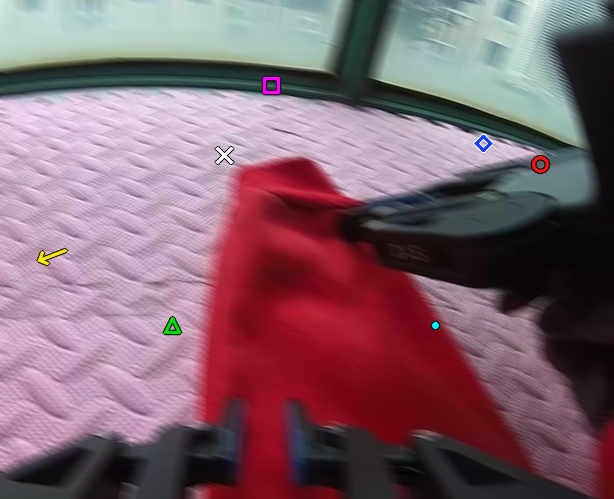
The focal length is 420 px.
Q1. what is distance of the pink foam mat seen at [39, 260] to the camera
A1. 20.4cm

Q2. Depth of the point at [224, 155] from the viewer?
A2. 32.1cm

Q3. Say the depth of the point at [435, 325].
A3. 20.7cm

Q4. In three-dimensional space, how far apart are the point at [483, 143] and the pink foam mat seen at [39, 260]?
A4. 51.9cm

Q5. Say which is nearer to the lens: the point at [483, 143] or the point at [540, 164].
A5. the point at [540, 164]

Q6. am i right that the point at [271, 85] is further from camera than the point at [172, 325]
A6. yes

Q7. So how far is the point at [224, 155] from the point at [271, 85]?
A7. 19.3cm

